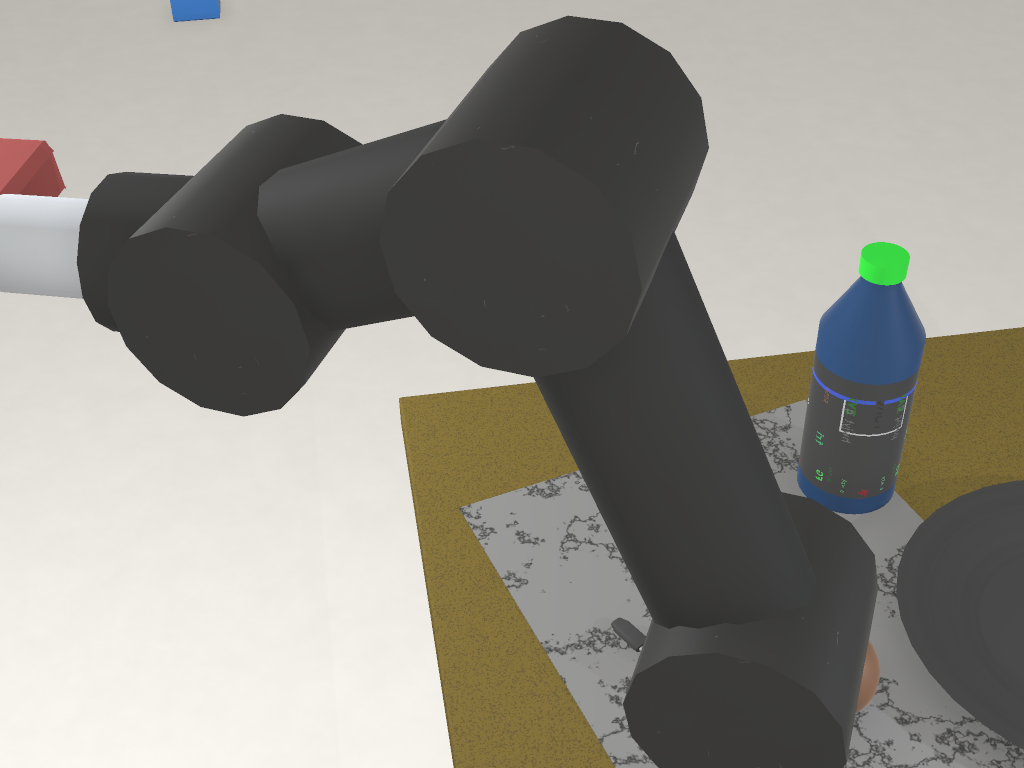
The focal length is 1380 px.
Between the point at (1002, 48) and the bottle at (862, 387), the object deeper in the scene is the point at (1002, 48).
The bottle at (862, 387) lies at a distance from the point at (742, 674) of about 38.1 cm.
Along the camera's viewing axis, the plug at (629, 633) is 86.7 cm out.
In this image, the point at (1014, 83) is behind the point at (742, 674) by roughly 297.8 cm.
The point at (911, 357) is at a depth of 88.1 cm.
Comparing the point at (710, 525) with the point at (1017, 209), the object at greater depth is the point at (1017, 209).
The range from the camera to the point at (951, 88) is 351.4 cm.
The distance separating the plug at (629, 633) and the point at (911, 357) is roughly 25.2 cm.
